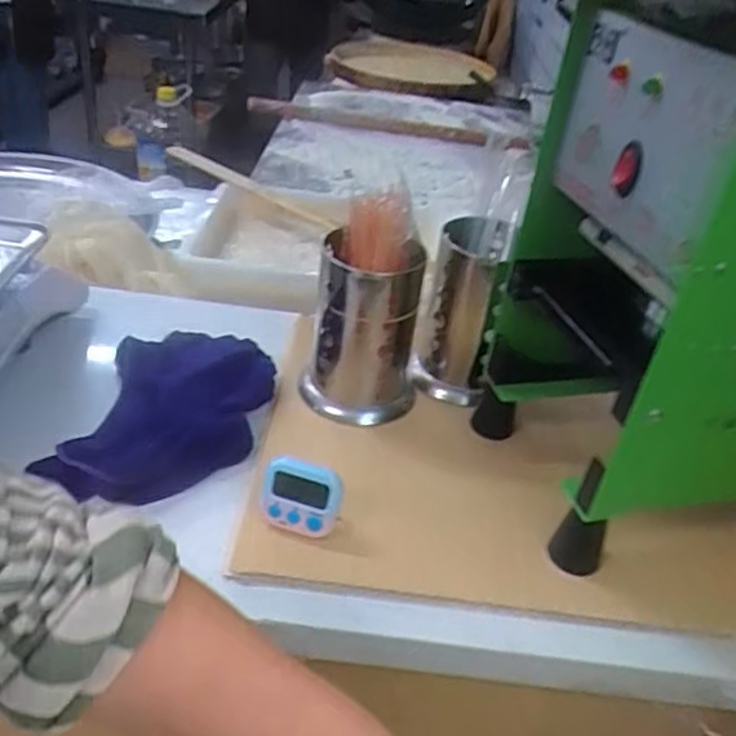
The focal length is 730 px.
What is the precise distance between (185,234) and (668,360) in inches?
40.49

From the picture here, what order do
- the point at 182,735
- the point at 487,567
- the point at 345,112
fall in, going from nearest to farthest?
the point at 182,735 → the point at 487,567 → the point at 345,112

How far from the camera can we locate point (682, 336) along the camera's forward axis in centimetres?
47.6

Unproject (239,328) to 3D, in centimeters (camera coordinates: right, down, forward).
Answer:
(-16.1, -4.9, 91.2)

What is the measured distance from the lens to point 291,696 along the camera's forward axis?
301mm

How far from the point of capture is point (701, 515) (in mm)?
689

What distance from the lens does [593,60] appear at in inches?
21.46

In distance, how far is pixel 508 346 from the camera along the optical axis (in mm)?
726

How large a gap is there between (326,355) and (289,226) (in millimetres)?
583

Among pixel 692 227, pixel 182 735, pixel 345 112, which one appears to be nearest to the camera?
pixel 182 735

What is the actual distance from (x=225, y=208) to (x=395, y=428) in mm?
680

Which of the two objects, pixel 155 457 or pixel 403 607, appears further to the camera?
pixel 155 457

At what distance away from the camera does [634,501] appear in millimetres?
574

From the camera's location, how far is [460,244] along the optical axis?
2.517 ft

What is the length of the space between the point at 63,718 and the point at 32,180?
4.056 ft

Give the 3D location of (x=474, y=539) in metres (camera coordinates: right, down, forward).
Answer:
(0.091, 0.146, 0.622)

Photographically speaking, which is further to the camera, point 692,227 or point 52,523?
point 692,227

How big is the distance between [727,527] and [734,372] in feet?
0.77

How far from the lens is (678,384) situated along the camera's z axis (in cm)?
50.3

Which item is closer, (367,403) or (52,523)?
(52,523)

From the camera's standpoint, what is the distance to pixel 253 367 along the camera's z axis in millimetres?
732

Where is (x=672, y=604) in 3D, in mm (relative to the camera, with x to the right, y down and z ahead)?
(263, 205, 628)

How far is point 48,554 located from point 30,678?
0.05 metres
